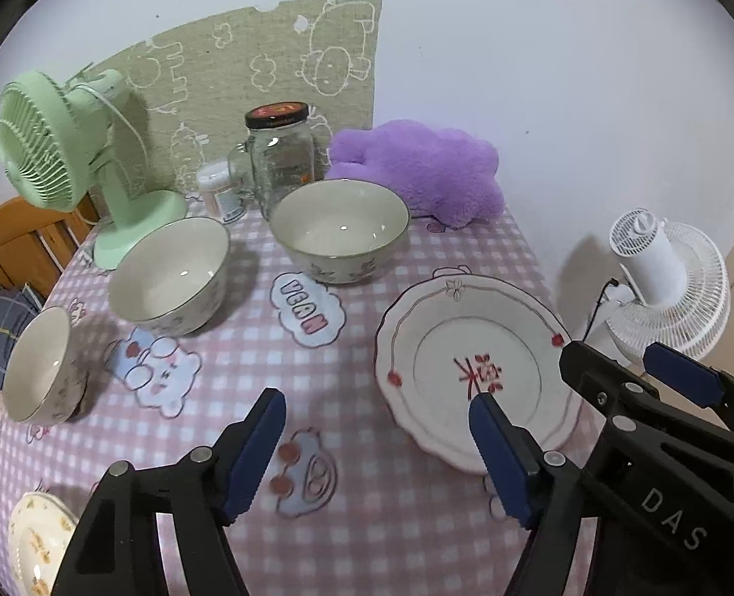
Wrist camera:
distance pixel (379,539) and the pink checked tablecloth at (372,528)
Not visible? Then just say "None".
Answer: I'd say 0.9 centimetres.
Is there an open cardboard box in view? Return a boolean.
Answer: false
what depth is pixel (232,93) at
Answer: Roughly 32.3 centimetres from the viewpoint.
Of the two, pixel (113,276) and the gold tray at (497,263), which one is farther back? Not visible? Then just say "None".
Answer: None
Any purple plush cushion in view? Return a boolean.
Answer: true
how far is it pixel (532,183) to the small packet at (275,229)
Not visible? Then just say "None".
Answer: None
